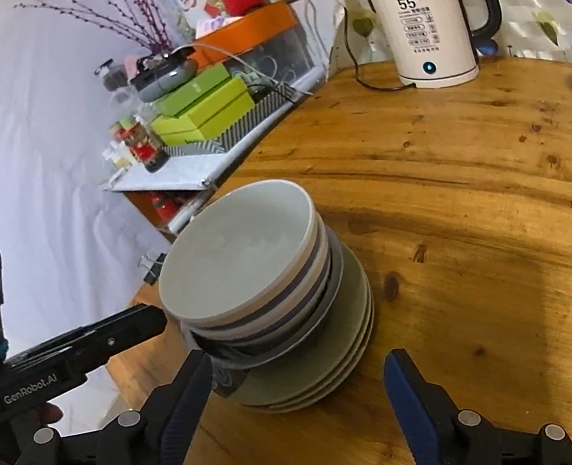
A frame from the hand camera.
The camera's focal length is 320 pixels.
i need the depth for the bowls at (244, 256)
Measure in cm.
about 19.1 cm
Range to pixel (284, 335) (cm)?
about 16.7 cm
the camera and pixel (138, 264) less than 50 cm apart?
no
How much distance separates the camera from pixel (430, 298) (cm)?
about 20.9 cm
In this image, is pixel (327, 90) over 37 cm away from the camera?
yes
